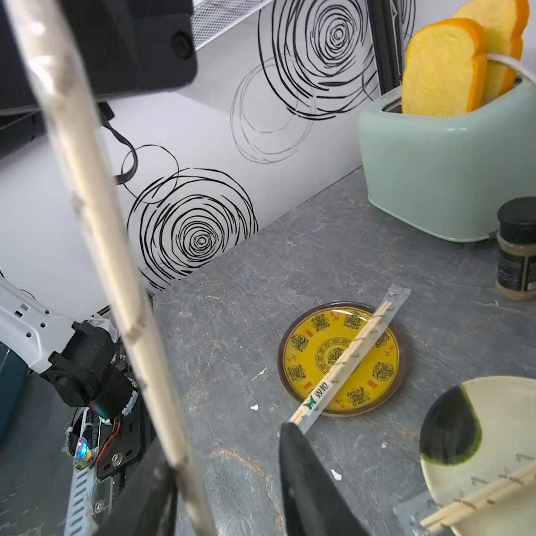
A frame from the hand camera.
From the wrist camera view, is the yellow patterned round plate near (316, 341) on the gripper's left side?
No
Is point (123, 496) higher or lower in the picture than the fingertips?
Lower.
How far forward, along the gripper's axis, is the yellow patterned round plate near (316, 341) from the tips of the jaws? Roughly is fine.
About 0.26 meters.
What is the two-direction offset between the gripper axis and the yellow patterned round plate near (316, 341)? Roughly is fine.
Right by 0.12 meters; down by 0.18 meters.
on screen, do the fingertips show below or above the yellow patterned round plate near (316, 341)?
Below.
